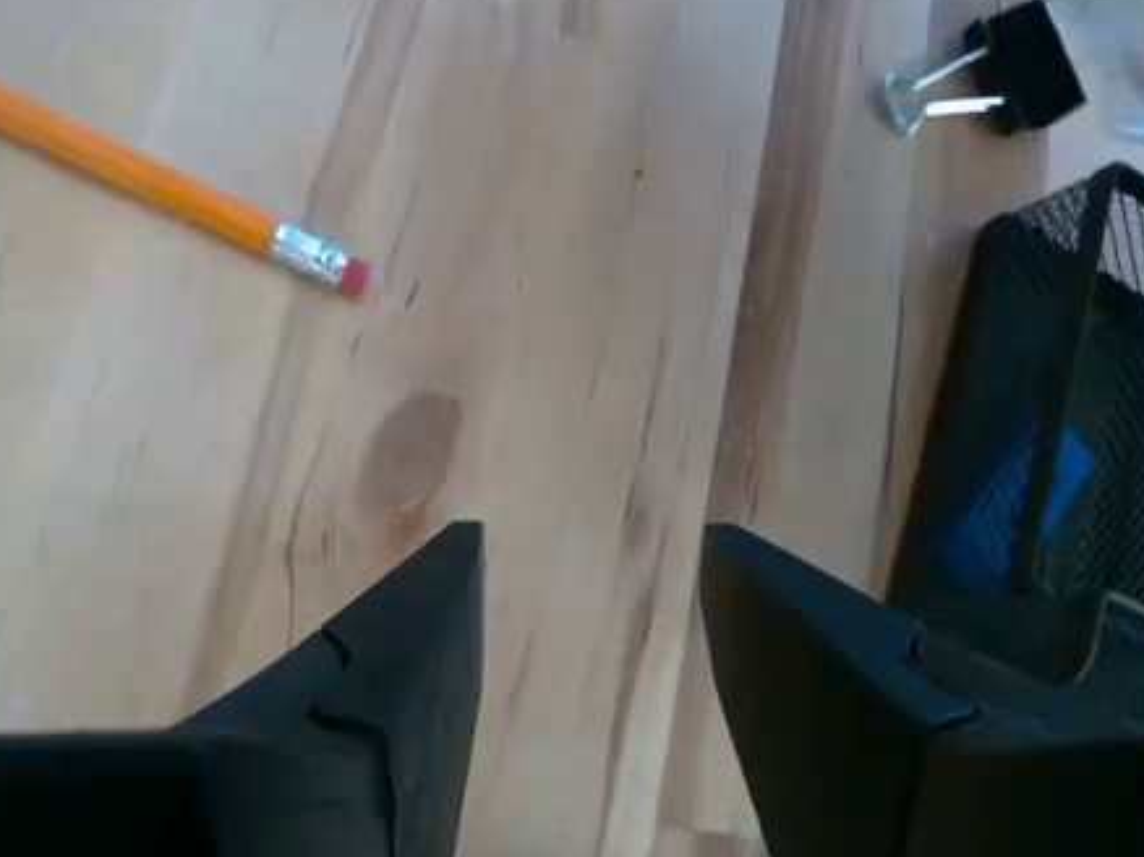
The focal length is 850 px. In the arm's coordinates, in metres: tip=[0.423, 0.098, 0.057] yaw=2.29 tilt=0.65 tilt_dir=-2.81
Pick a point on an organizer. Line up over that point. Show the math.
Organizer: at (1137, 385)
Going straight down, the gripper lands at: (491, 577)
Offset right in the picture ≈ 0.173 m
Offset up in the picture ≈ 0.052 m
Picture right, in the arm's axes = (cos(yaw), sin(yaw)) = (cos(2.29), sin(2.29)) = (-0.659, 0.752)
Picture up, in the arm's axes = (-sin(yaw), cos(yaw)) = (-0.752, -0.659)
Move = offset right × picture right + offset up × picture up = 0.173 × (-0.659, 0.752) + 0.052 × (-0.752, -0.659) = (-0.153, 0.096) m
Goal = tip + move = (0.423, 0.098) + (-0.153, 0.096) = (0.270, 0.194) m
Length of the move = √((-0.153)² + 0.096²) = 0.181 m
Lined up before the move (within 0.02 m)? 0.181 ≥ 0.02, so no
